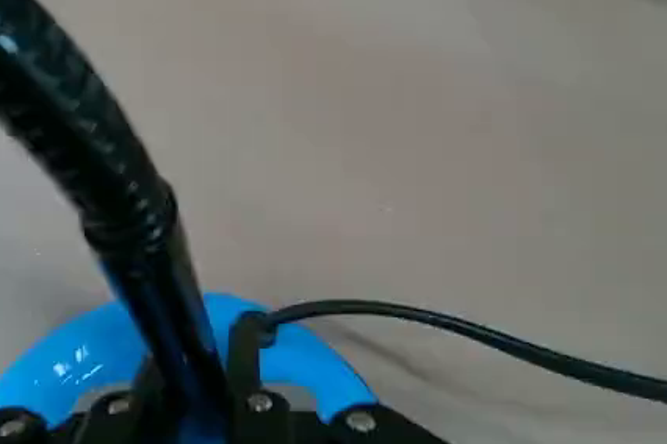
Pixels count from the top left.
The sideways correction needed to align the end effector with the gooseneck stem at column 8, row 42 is 1 centimeter left.
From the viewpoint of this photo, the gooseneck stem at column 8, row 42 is 5 centimeters away.
